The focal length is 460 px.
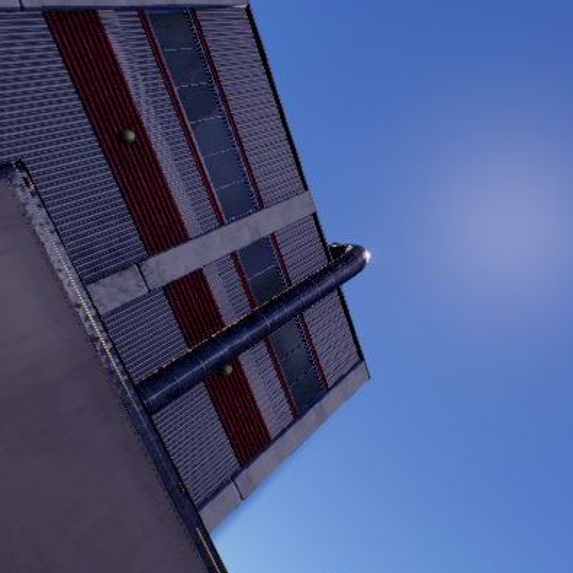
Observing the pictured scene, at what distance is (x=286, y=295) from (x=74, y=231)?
6.54 meters

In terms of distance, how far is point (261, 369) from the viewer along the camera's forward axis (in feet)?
57.6

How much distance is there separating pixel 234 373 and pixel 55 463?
10720 millimetres

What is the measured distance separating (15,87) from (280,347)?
11.5 meters

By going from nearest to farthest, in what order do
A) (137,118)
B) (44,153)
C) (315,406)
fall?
(44,153) → (137,118) → (315,406)

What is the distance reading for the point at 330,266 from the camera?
1758 centimetres

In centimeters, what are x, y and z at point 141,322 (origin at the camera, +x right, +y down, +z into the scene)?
(-426, 102, 1475)

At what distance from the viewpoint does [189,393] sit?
15.8 m

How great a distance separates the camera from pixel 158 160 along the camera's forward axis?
49.1 ft

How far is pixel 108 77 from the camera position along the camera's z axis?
1395 cm

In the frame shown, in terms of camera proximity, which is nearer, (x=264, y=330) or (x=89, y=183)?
(x=89, y=183)

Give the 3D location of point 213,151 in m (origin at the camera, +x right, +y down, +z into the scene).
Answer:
(-2.46, -4.72, 16.32)

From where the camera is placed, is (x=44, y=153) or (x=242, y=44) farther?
(x=242, y=44)

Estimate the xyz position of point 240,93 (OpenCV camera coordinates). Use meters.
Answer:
(-1.65, -7.02, 16.80)

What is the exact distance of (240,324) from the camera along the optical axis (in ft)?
49.1

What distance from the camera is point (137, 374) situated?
14695mm

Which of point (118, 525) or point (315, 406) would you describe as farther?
point (315, 406)

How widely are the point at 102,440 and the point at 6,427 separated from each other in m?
1.09

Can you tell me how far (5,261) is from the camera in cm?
588

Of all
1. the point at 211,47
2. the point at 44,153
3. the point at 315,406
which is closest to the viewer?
the point at 44,153

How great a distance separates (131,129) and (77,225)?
330cm

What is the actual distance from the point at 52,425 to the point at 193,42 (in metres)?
13.8

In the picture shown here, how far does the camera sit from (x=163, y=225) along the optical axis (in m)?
15.1
